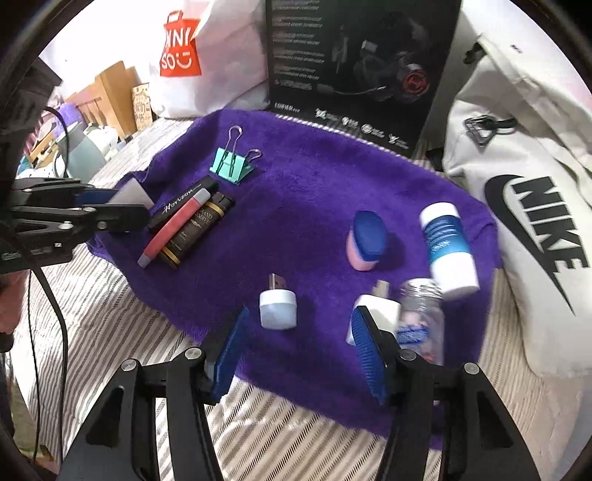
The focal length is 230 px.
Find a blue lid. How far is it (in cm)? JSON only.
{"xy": [366, 240], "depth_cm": 14.2}
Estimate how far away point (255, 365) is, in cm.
13.4
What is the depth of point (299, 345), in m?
0.142
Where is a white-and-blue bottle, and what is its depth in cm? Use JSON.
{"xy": [447, 248], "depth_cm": 14.2}
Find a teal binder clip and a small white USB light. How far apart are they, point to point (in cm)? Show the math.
Teal binder clip: pixel (231, 164), depth ≈ 20.3 cm
Small white USB light: pixel (277, 309), depth ≈ 13.3 cm
Gap across the image ≈ 13.0 cm
Depth gap = 20.3 - 13.3 = 7.0 cm
Distance = sqrt(gap across the image^2 + depth gap^2) = sqrt(13.0^2 + 7.0^2) = 14.8 cm
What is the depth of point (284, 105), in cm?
26.8
